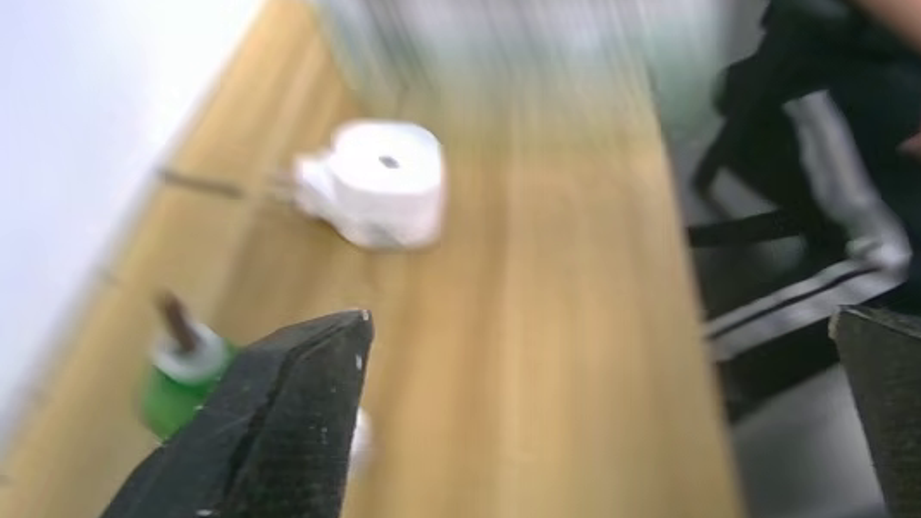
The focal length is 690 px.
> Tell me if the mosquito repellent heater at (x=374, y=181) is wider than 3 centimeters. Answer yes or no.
yes
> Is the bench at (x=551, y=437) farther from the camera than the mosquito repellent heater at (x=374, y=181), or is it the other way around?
the mosquito repellent heater
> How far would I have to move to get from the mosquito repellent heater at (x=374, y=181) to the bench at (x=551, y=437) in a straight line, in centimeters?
~15.5 centimeters
